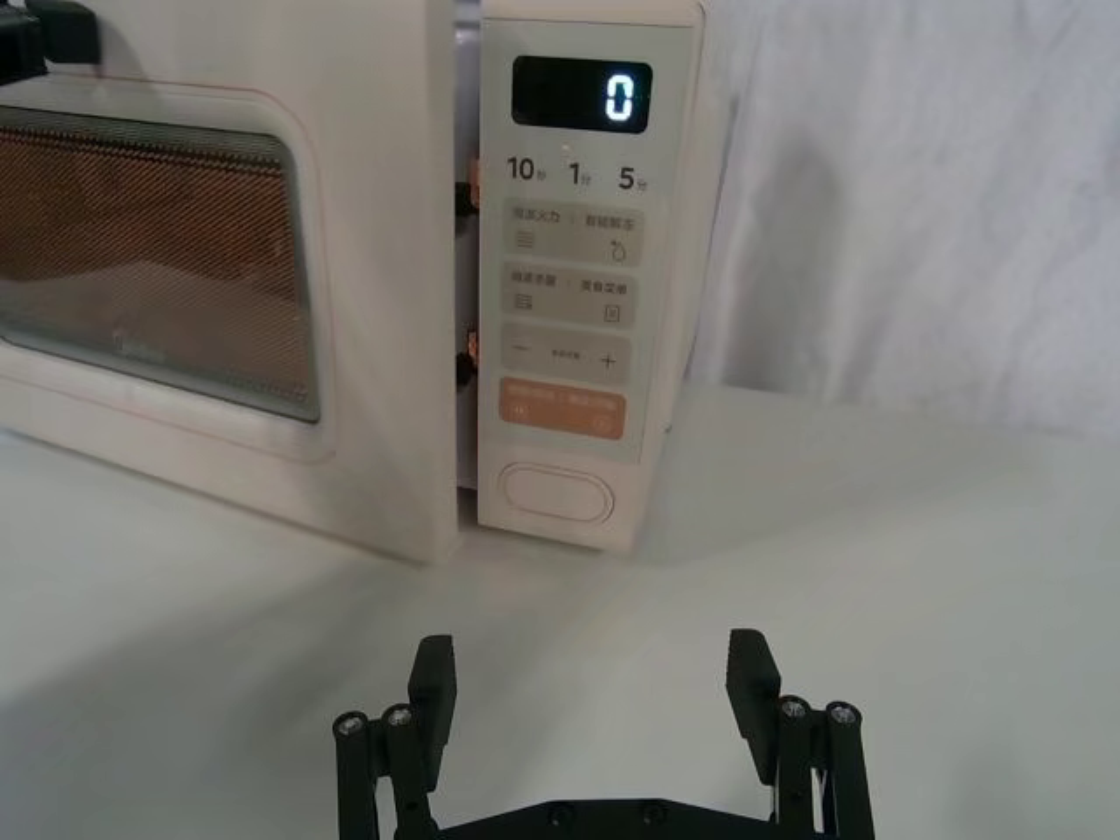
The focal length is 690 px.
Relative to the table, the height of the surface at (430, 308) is 0.14 m.
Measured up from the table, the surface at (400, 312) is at 0.13 m.
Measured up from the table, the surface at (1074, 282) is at 0.10 m.
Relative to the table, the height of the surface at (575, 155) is 0.20 m.
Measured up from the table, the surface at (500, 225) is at 0.17 m.
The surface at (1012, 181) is 0.17 m above the table.
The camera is 0.23 m above the table.
